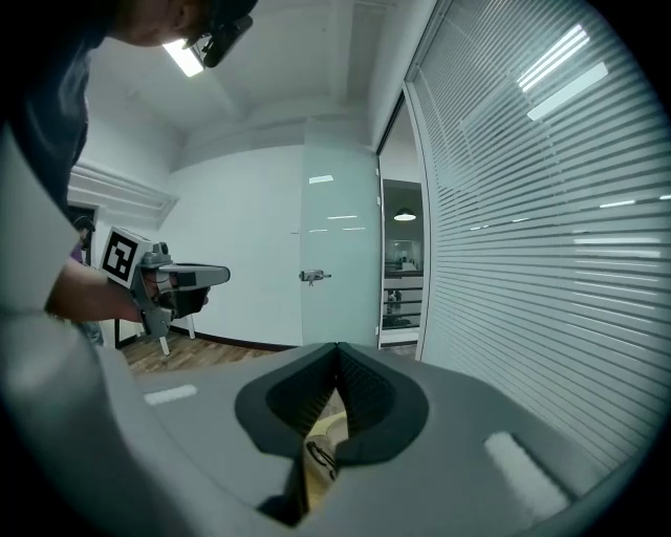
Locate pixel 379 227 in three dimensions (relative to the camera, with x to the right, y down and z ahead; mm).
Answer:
(415, -390, 1540)

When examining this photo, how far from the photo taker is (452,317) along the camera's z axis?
532 mm

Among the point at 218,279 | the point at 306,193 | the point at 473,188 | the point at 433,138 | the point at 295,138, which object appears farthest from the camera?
the point at 295,138

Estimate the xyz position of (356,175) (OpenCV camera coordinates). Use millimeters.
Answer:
(177, -836, 1345)

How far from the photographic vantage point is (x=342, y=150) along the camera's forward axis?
1.233 metres

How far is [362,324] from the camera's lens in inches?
56.61

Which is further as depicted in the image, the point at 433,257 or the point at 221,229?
the point at 221,229

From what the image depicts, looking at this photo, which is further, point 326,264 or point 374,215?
point 374,215

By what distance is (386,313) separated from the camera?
76.51 inches

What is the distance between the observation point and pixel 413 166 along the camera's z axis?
5.524ft

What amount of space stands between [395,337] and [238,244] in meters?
2.216

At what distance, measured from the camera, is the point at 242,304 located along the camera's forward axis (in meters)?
1.670

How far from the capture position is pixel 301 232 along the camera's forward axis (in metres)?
1.045

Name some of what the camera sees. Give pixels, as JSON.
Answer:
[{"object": "table", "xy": [322, 426]}]

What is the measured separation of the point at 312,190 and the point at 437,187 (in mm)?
818

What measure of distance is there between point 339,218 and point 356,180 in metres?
0.452

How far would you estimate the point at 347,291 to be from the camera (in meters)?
1.308

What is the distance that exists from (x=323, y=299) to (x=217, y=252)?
1.476 metres
